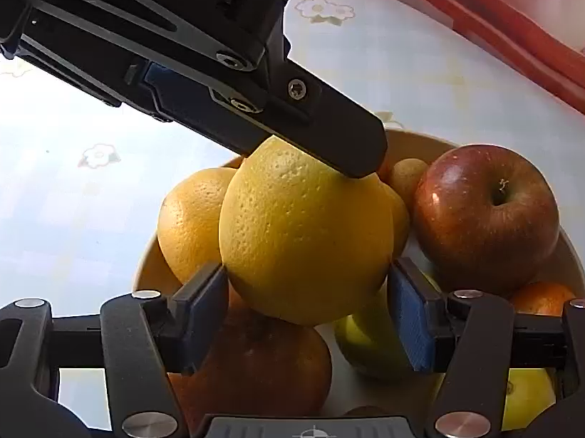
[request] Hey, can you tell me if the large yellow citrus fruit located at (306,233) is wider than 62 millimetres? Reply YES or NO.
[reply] NO
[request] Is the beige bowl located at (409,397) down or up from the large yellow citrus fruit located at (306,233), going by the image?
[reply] Down
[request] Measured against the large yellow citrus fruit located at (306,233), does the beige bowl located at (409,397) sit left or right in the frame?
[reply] Right
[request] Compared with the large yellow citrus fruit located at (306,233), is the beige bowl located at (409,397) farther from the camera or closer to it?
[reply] Farther
